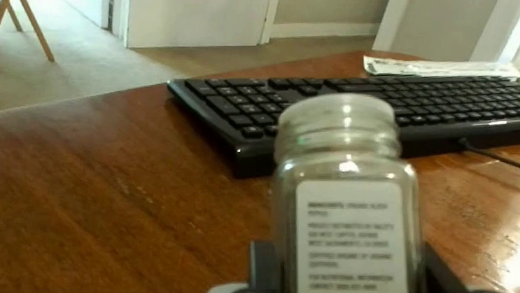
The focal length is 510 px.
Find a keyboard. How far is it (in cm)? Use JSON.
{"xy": [486, 110], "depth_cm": 50.9}
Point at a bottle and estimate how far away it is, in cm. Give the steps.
Pixel: (346, 208)
Opposite edges: (277, 249), (420, 236)
Span in the image = sqrt((420 - 277)^2 + (249 - 236)^2) = 144 px
Physical span ≈ 4.1 cm
Depth = focal length * physical span / span in the image = 510 * 4.1 / 144 = 14.5 cm
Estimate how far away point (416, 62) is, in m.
0.639
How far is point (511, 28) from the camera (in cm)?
197.6
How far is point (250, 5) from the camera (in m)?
3.018
